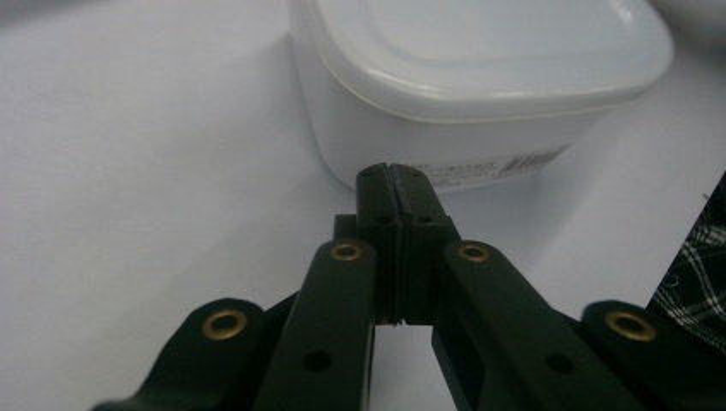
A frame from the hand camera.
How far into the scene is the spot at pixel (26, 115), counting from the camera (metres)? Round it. 0.13 metres
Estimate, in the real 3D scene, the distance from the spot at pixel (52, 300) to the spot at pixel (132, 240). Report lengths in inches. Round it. 1 inch
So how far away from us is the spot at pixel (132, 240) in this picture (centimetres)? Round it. 12 centimetres
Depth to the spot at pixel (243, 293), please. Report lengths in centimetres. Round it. 12 centimetres
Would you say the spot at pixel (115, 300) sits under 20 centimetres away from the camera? yes
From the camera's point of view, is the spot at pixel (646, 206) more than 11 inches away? no
